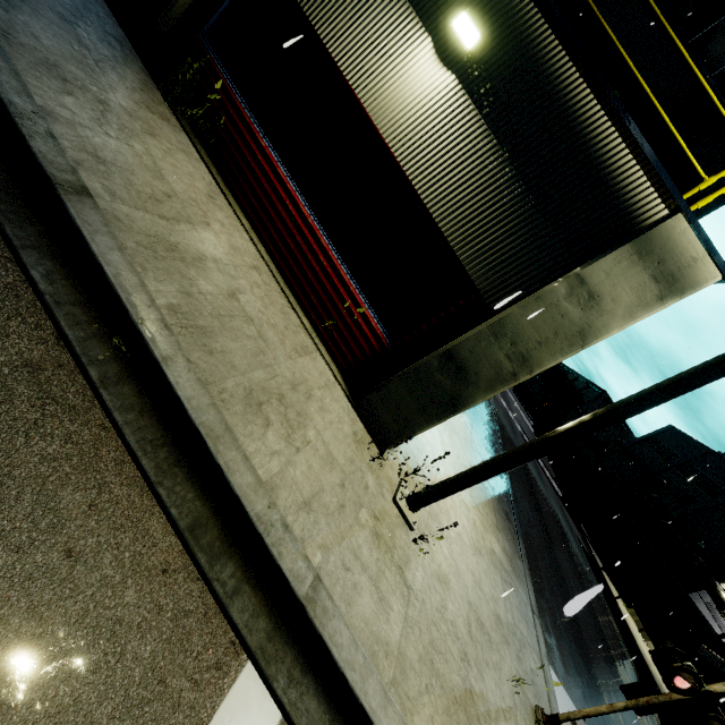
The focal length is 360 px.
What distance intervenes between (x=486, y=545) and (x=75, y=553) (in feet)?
24.5

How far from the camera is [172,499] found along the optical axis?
2.68 meters

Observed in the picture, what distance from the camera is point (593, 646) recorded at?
12.4 metres

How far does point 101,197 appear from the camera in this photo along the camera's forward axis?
134 inches

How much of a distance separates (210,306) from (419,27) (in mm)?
4897

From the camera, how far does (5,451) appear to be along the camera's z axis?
81.7 inches

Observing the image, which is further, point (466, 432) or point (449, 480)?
point (466, 432)

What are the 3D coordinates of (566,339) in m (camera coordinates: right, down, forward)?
(2.78, -0.32, 4.93)

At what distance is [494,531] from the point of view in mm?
8617

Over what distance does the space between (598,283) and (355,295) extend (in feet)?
11.2

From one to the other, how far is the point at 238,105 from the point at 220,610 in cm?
702

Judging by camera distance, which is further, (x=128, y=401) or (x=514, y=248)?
(x=514, y=248)

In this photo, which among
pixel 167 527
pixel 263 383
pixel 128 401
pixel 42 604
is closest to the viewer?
pixel 42 604

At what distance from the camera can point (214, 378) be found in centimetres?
341

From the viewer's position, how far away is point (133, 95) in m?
4.97

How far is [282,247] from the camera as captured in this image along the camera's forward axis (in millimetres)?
6168

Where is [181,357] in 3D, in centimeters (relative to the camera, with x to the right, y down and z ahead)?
(-158, -4, 318)

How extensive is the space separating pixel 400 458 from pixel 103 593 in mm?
4602

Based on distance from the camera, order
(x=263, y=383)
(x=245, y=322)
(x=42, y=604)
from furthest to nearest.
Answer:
1. (x=245, y=322)
2. (x=263, y=383)
3. (x=42, y=604)

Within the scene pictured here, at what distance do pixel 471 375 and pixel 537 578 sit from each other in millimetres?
9100

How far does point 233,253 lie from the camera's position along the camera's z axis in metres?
5.03

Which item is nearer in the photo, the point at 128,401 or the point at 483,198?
the point at 128,401

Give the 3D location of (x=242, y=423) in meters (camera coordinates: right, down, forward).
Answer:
(-1.13, 0.57, 3.42)
